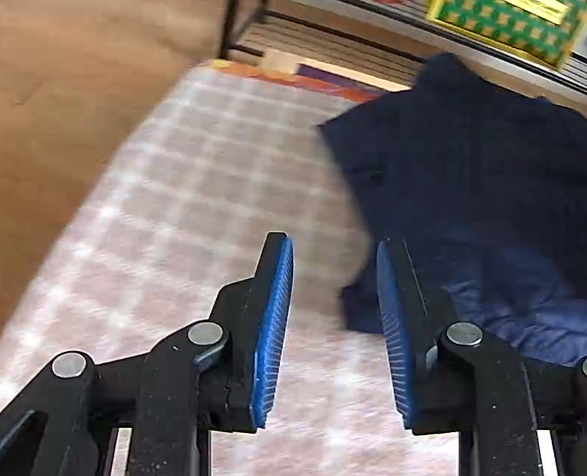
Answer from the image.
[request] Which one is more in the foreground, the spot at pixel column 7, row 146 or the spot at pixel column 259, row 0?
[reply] the spot at pixel column 7, row 146
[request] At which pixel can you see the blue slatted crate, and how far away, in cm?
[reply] no blue slatted crate in this image
